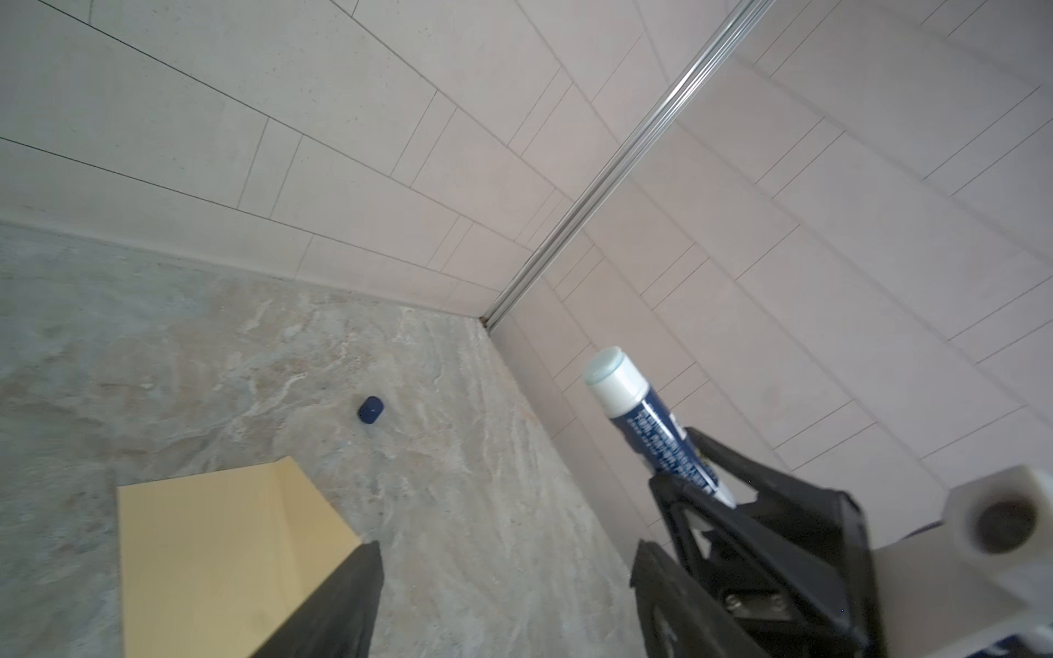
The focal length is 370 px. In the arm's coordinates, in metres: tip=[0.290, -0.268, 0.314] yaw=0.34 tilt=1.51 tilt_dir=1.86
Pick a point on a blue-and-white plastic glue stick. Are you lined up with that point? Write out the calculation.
Blue-and-white plastic glue stick: pixel (634, 407)
Where the gripper would land if lowered straight down: below the image
Error right in the image ~ 0.057 m
Error up in the image ~ 0.076 m
Image right, in the arm's axes = (cos(yaw), sin(yaw)) = (cos(0.34), sin(0.34)) = (0.943, 0.333)
Image up, in the arm's axes = (-sin(yaw), cos(yaw)) = (-0.333, 0.943)
Move = error right * image right + error up * image up = 0.057 * (0.943, 0.333) + 0.076 * (-0.333, 0.943) = (0.028, 0.091) m
New position = tip + move = (0.290, -0.268) + (0.028, 0.091) = (0.318, -0.177) m
Distance to move = sqrt(0.028**2 + 0.091**2) = 0.095 m
Lined up (within 0.02 m)? 0.095 >= 0.02, so no
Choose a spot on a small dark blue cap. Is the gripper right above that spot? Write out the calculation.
Small dark blue cap: pixel (371, 407)
Where the gripper would land if lowered straight down: below the image
Error right in the image ~ -0.002 m
Error up in the image ~ 0.317 m
Image right, in the arm's axes = (cos(yaw), sin(yaw)) = (cos(0.34), sin(0.34)) = (0.943, 0.333)
Image up, in the arm's axes = (-sin(yaw), cos(yaw)) = (-0.333, 0.943)
Move = error right * image right + error up * image up = -0.002 * (0.943, 0.333) + 0.317 * (-0.333, 0.943) = (-0.107, 0.298) m
New position = tip + move = (0.290, -0.268) + (-0.107, 0.298) = (0.183, 0.030) m
Distance to move = sqrt((-0.107)**2 + 0.298**2) = 0.317 m
Lined up (within 0.02 m)? 0.317 >= 0.02, so no
